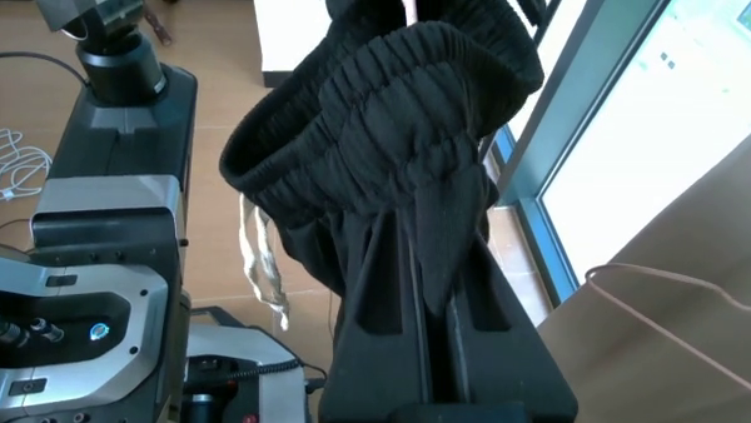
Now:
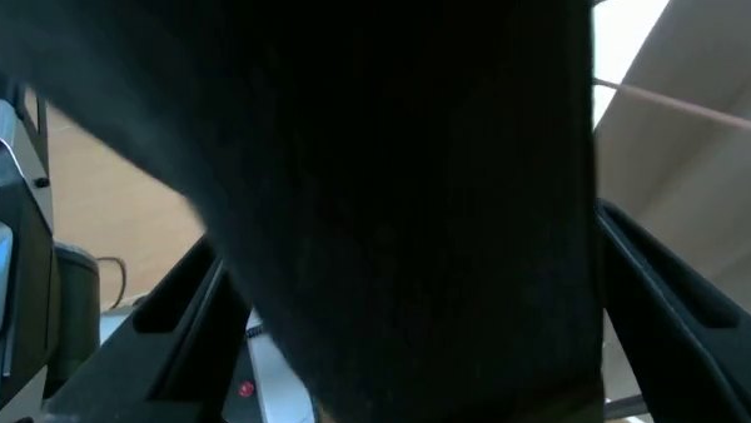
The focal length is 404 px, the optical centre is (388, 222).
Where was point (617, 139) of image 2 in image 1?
[619, 274]
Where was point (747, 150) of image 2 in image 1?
[721, 321]
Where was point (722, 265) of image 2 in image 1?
[689, 407]
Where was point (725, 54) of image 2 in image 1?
[715, 243]
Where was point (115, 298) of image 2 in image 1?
hidden
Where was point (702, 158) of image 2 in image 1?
[686, 314]
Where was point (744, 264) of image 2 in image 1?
[706, 412]
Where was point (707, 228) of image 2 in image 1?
[681, 372]
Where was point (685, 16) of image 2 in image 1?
[689, 203]
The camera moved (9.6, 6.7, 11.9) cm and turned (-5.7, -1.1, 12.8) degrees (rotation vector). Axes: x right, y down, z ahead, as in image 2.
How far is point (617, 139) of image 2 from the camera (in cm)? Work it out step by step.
Match in image 1: (619, 274)
Lens distortion: small
Without the rotation = (619, 274) rotated by (5.7, 1.1, -12.8) degrees = (630, 181)
Shift in y = 181 - 139 = 42 px
Pixels from centre = 181 - 222 = -41 px
Depth = (focal length × move down - pixels from centre × move ahead) / shift = (404 × 6.7 - (-41) × 11.9) / 42 = (2706.8 - (-487.9)) / 42 = 3194.7 / 42 = 76.1 cm
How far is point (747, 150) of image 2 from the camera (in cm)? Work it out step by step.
Match in image 1: (721, 321)
Lens distortion: too large to triangulate
Depth ≈ 51.8 cm
